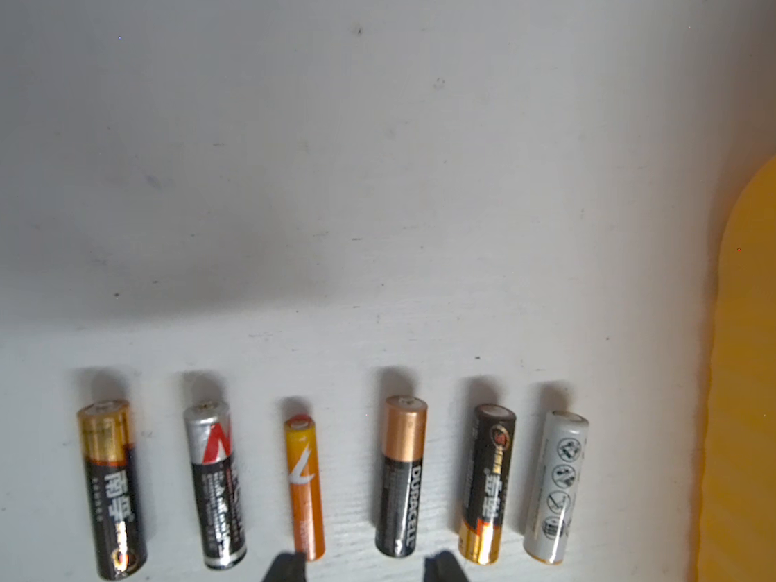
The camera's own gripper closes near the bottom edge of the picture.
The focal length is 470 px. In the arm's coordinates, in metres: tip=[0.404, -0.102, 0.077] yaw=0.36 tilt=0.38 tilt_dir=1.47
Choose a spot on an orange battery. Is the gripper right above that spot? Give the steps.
Orange battery: pixel (302, 443)
Going straight down, the gripper lands at: (336, 442)
Offset right in the picture ≈ -0.011 m
Offset up in the picture ≈ 0.004 m
Picture right, in the arm's axes = (cos(yaw), sin(yaw)) = (cos(0.36), sin(0.36)) = (0.936, 0.352)
Picture up, in the arm's axes = (-sin(yaw), cos(yaw)) = (-0.352, 0.936)
Move = offset right × picture right + offset up × picture up = -0.011 × (0.936, 0.352) + 0.004 × (-0.352, 0.936) = (-0.012, 0.000) m
New position = tip + move = (0.404, -0.102) + (-0.012, 0.000) = (0.392, -0.102) m
Distance to move = √((-0.012)² + 0.000²) = 0.012 m
Lined up (within 0.02 m)? 0.012 < 0.02, so yes
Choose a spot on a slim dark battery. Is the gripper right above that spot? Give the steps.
Slim dark battery: pixel (104, 420)
Going straight down, the gripper lands at: (336, 442)
Offset right in the picture ≈ -0.067 m
Offset up in the picture ≈ 0.015 m
Picture right, in the arm's axes = (cos(yaw), sin(yaw)) = (cos(0.36), sin(0.36)) = (0.936, 0.352)
Picture up, in the arm's axes = (-sin(yaw), cos(yaw)) = (-0.352, 0.936)
Move = offset right × picture right + offset up × picture up = -0.067 × (0.936, 0.352) + 0.015 × (-0.352, 0.936) = (-0.068, -0.010) m
New position = tip + move = (0.404, -0.102) + (-0.068, -0.010) = (0.336, -0.112) m
Distance to move = √((-0.068)² + (-0.010)²) = 0.069 m
Lined up (within 0.02 m)? 0.069 ≥ 0.02, so no
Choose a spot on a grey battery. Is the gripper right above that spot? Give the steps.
Grey battery: pixel (566, 426)
Going straight down, the gripper lands at: (336, 442)
Offset right in the picture ≈ 0.075 m
Offset up in the picture ≈ 0.005 m
Picture right, in the arm's axes = (cos(yaw), sin(yaw)) = (cos(0.36), sin(0.36)) = (0.936, 0.352)
Picture up, in the arm's axes = (-sin(yaw), cos(yaw)) = (-0.352, 0.936)
Move = offset right × picture right + offset up × picture up = 0.075 × (0.936, 0.352) + 0.005 × (-0.352, 0.936) = (0.068, 0.031) m
New position = tip + move = (0.404, -0.102) + (0.068, 0.031) = (0.472, -0.071) m
Distance to move = √(0.068² + 0.031²) = 0.075 m
Lined up (within 0.02 m)? 0.075 ≥ 0.02, so no
